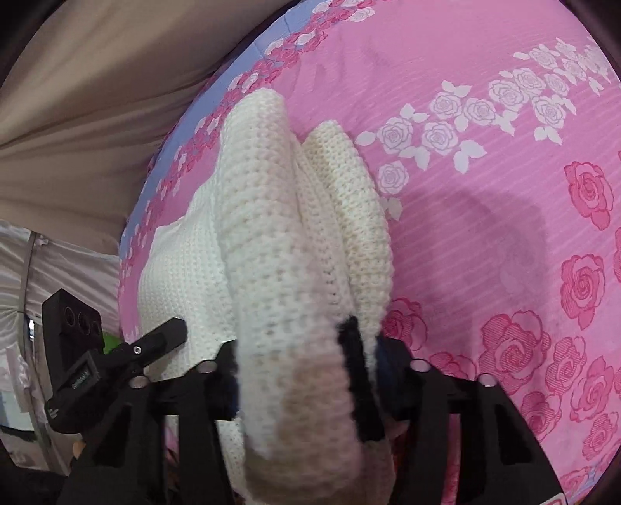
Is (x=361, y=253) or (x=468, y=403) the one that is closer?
(x=468, y=403)

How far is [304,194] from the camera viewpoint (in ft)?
0.334

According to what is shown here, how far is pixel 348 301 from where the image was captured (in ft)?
0.309

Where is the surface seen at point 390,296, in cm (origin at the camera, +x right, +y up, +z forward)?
(4.0, -1.8, 11.7)

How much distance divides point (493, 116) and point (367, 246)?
107mm

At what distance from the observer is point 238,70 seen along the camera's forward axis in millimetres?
296

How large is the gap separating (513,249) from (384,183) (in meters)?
0.078

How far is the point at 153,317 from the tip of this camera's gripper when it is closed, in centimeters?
12.5

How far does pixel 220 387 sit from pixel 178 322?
7.7 centimetres

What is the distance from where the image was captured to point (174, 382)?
6.9cm

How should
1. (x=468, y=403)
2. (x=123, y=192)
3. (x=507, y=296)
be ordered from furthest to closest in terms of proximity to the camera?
(x=123, y=192), (x=507, y=296), (x=468, y=403)

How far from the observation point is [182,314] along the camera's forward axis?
0.136m

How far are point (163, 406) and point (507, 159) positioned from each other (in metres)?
0.182

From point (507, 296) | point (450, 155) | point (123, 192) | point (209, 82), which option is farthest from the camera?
point (123, 192)

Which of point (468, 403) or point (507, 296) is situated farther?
point (507, 296)

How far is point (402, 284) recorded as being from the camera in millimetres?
114

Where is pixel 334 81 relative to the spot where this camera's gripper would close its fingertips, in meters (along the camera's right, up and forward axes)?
(0.018, 0.187, 0.031)

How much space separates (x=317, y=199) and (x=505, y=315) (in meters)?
0.102

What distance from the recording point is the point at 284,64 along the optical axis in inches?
8.54

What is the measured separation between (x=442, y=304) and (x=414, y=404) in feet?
0.176

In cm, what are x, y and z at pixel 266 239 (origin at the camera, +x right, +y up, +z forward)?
(-1.5, 0.7, 7.7)

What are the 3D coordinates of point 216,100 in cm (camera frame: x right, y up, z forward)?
(-16.4, 27.6, 32.3)

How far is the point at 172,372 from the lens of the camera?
13.2 centimetres

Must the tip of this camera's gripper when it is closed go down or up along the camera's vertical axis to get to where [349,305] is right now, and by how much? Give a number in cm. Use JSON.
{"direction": "up", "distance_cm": 1.9}

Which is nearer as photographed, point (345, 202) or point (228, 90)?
point (345, 202)

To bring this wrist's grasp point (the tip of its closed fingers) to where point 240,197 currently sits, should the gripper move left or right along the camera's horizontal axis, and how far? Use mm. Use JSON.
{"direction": "left", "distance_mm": 26}

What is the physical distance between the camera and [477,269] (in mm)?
92
